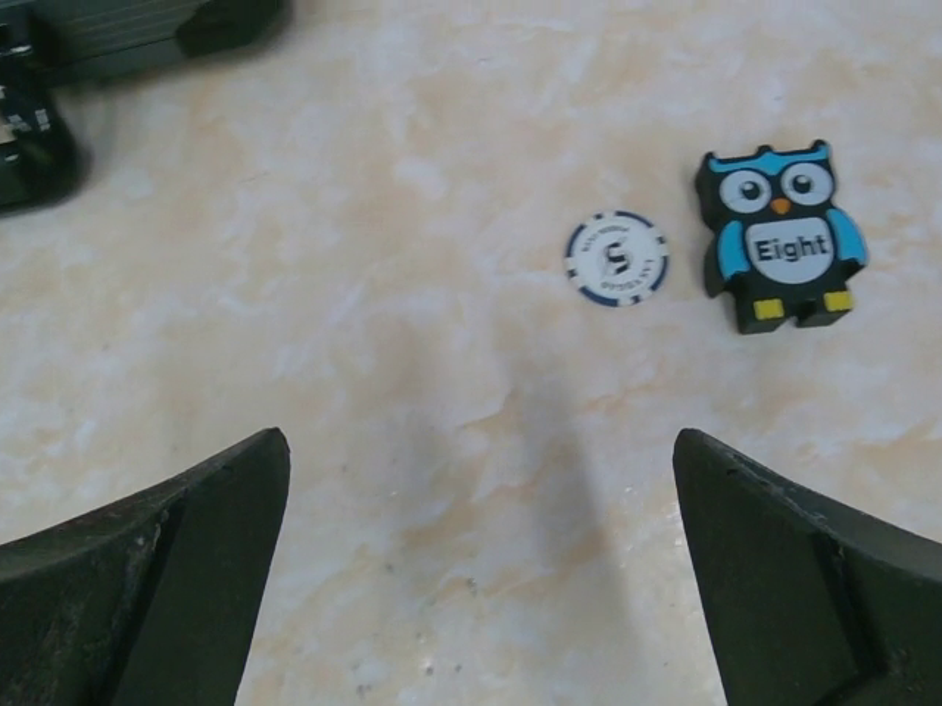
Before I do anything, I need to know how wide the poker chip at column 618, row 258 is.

0.039 m

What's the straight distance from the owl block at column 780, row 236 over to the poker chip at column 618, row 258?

0.060 m

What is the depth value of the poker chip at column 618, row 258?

0.252 m

